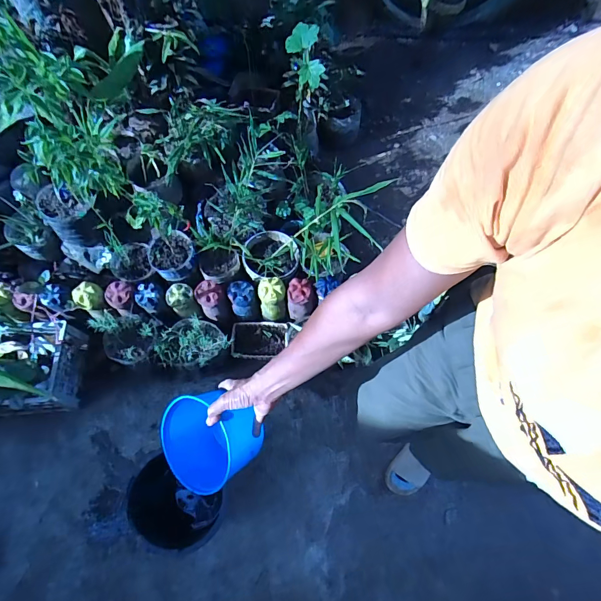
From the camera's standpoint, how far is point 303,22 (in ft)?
4.340

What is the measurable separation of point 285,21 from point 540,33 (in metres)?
1.474

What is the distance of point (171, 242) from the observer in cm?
130.9

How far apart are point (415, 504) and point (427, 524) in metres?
0.063

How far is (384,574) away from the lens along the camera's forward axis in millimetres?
1084

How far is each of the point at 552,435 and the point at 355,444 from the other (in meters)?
1.040

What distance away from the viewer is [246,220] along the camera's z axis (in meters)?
1.304

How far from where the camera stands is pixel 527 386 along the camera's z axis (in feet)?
0.977

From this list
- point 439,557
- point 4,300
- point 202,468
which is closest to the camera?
point 202,468

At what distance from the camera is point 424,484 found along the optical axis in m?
1.172

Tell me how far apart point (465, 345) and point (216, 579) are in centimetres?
109.0

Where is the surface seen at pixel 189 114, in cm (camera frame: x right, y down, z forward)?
(-39.0, -65.7, 130.9)

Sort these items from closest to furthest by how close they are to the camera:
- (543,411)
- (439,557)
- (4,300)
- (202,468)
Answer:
(543,411) → (202,468) → (439,557) → (4,300)

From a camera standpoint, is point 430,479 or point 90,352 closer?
point 430,479

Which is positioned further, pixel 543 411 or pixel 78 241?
pixel 78 241

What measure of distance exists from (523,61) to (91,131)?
7.489 ft

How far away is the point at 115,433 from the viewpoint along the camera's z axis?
1.296 meters

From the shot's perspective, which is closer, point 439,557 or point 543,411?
point 543,411

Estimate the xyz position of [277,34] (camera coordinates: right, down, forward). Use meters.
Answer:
(-0.107, -1.266, 1.770)

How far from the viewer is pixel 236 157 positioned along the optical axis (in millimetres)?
1414

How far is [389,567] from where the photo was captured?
109.4 centimetres

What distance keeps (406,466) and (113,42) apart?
67.18 inches

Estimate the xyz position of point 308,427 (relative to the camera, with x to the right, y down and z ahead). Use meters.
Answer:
(0.028, 0.442, 1.291)
